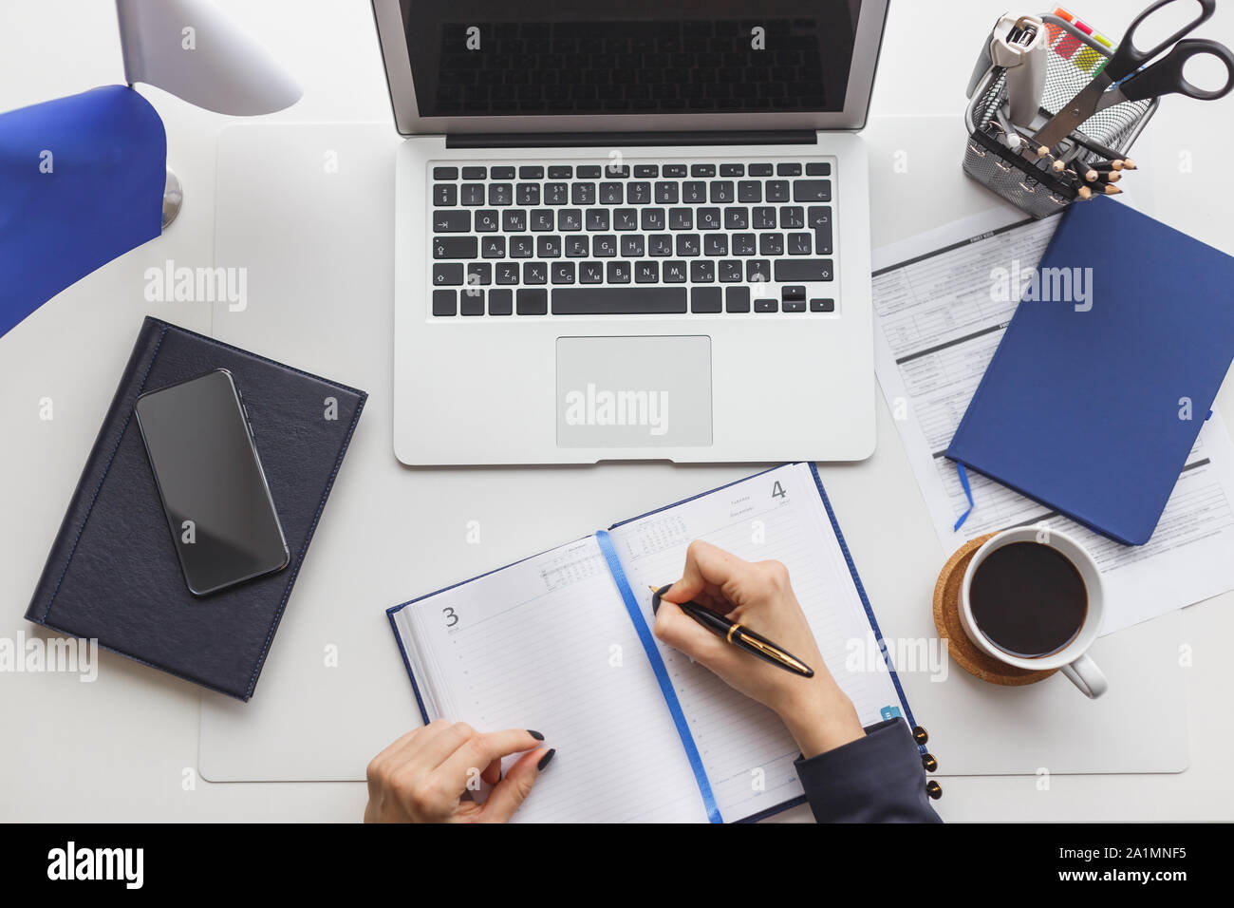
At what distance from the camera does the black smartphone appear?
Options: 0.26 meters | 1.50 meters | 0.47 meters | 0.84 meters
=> 0.84 meters
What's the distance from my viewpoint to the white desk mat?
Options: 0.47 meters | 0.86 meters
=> 0.86 meters
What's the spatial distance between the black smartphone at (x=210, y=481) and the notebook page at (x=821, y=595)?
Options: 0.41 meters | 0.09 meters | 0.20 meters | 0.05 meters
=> 0.41 meters
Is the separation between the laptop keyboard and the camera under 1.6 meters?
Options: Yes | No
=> Yes
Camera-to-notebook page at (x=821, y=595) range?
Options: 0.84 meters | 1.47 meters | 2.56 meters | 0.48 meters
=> 0.84 meters
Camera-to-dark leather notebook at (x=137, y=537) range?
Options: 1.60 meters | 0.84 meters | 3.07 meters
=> 0.84 meters
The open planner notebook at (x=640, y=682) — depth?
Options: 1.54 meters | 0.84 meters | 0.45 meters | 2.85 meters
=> 0.84 meters
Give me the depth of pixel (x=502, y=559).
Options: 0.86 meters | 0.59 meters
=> 0.86 meters
